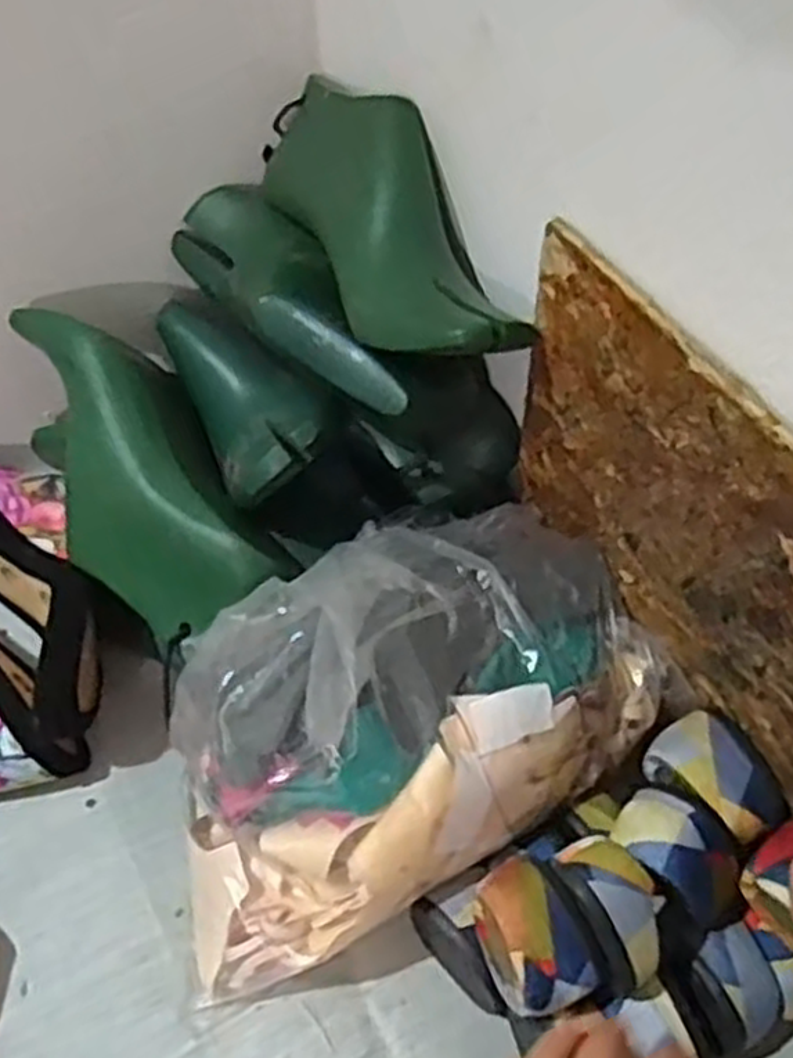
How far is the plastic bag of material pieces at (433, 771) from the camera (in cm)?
50.6
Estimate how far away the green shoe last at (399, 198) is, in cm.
52.6
